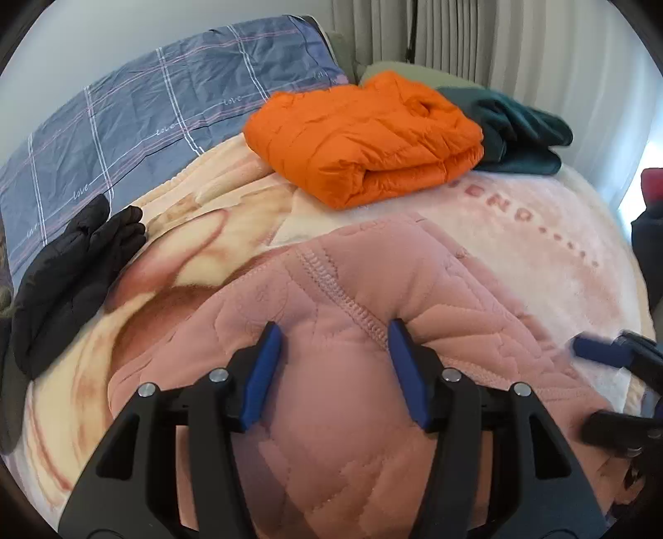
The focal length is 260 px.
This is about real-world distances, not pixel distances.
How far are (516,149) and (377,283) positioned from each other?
0.353 meters

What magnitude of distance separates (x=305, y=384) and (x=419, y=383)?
0.052 meters

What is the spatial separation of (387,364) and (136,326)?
23.8 cm

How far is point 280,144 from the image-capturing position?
0.284m

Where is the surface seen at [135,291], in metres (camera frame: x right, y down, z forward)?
(-0.215, 0.030, 0.219)

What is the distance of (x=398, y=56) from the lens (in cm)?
88.0

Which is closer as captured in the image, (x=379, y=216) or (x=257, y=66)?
(x=379, y=216)

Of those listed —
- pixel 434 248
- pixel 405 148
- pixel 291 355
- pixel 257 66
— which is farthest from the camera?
pixel 257 66

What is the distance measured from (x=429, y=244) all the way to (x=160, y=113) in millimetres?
914

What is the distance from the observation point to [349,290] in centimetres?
13.3

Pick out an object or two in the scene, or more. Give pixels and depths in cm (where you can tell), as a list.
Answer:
- pink quilted garment (340, 414): 9.4 cm
- pale pink blanket (538, 248): 20.9 cm
- black garment (70, 273)
- blue plaid quilt (145, 108): 56.1 cm
- dark green garment (517, 132): 26.1 cm
- folded orange puffer jacket (365, 137): 23.1 cm

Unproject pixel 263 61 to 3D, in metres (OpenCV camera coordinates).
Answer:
(-0.253, -0.764, 0.711)

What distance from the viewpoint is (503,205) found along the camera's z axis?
0.254 m

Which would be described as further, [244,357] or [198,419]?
[244,357]

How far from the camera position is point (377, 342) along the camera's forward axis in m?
0.117

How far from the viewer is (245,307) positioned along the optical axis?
5.21 inches

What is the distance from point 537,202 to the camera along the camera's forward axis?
0.831ft

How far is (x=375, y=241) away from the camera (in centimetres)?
13.9
